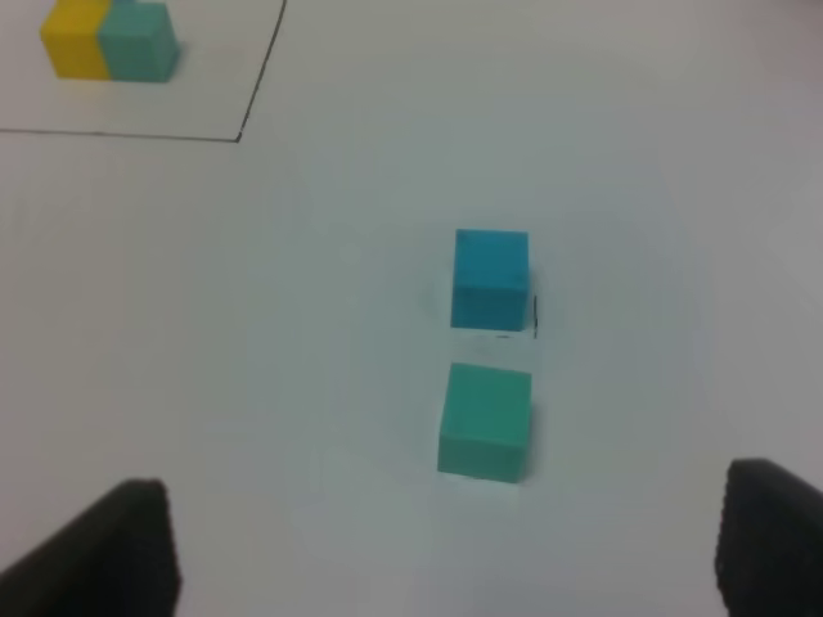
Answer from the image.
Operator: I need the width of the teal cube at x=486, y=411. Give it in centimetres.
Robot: Roughly 4.0 centimetres
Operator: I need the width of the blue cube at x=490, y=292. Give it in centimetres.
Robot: Roughly 3.9 centimetres
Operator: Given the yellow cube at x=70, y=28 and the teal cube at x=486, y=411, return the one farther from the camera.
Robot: The yellow cube
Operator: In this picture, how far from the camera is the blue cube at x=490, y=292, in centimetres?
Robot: Roughly 41.7 centimetres
